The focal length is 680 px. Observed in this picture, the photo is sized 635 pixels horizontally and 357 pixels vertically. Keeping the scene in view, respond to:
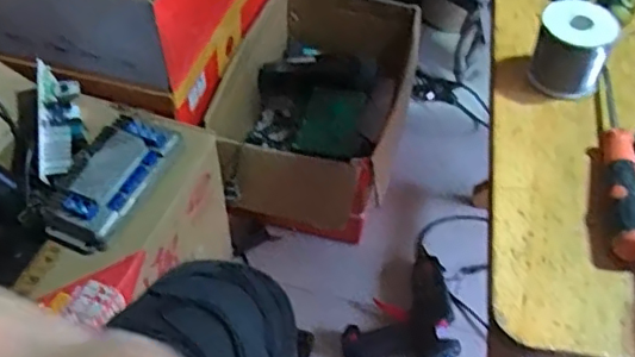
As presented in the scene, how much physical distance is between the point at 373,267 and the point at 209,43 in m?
0.424

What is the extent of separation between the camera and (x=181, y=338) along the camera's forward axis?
1.405 feet

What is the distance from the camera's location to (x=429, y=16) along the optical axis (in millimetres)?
1299

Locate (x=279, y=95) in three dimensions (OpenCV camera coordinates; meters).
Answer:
(-0.065, -0.141, 1.155)

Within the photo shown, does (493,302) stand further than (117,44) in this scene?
No

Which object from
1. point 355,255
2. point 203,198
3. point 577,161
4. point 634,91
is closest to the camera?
point 577,161

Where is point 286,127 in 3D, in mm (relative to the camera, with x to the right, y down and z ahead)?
(-52, -85, 1147)

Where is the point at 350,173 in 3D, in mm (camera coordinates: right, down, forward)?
(45, -7, 925)

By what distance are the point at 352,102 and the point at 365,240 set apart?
23.0cm

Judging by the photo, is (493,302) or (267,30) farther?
(267,30)

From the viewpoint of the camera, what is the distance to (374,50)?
1.174m

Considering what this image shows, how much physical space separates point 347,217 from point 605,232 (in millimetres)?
577

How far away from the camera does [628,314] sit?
0.391 metres

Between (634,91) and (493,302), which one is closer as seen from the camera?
(493,302)

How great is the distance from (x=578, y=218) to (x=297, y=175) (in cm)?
54.2

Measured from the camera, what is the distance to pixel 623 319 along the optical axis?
389 mm

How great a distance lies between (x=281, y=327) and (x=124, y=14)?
1.688 ft

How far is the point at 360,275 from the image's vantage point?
3.505ft

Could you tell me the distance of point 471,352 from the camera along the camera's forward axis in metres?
0.935

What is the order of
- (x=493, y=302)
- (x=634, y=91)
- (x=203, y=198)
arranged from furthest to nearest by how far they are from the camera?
1. (x=203, y=198)
2. (x=634, y=91)
3. (x=493, y=302)

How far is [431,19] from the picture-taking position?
1.301m

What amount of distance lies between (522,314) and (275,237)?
663 millimetres

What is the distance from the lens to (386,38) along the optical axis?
1164 millimetres
